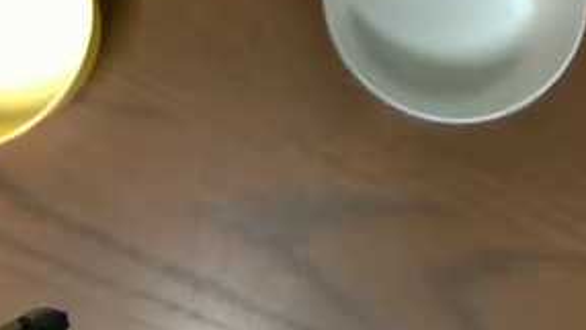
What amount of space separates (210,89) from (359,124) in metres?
0.076

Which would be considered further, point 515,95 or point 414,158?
point 414,158

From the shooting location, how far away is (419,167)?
1.079 ft

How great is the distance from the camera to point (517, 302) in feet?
1.076

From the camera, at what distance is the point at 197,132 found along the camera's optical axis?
1.099ft

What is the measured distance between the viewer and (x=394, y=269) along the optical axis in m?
0.331

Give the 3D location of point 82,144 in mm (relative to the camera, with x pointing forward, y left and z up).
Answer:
(339, 101, 11)

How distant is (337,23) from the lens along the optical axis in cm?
30.2

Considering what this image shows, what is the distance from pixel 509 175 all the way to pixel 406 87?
0.226 feet

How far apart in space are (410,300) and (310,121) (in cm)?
10.1

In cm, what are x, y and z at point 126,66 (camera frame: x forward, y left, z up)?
(33.7, 8.1, 4.9)

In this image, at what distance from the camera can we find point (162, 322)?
33.9cm

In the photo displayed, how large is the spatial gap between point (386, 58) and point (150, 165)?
12.6 cm

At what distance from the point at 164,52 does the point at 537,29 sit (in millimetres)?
184

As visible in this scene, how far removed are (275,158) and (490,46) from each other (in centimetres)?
12.1

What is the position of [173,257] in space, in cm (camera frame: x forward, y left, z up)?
(33.8, 5.7, -4.4)

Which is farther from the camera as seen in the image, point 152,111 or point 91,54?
point 152,111

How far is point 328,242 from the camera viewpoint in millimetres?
333

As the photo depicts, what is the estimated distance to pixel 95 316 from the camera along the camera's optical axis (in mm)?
341

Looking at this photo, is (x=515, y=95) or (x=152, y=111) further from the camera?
(x=152, y=111)

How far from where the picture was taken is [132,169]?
33.8cm
